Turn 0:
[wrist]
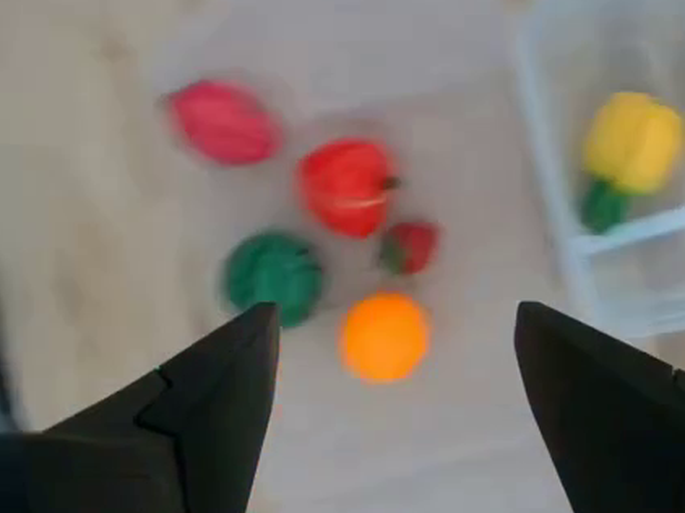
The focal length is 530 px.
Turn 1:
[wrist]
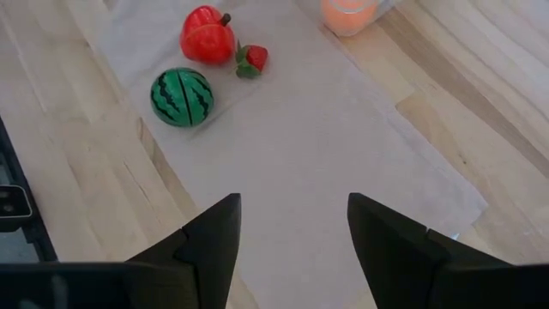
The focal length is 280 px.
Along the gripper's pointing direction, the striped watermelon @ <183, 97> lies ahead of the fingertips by 17.4 cm.
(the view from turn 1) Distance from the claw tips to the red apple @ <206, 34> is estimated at 24.0 cm.
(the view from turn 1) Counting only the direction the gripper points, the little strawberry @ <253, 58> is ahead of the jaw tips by 21.8 cm.
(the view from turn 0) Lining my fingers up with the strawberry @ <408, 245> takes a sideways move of 2.0 cm right.
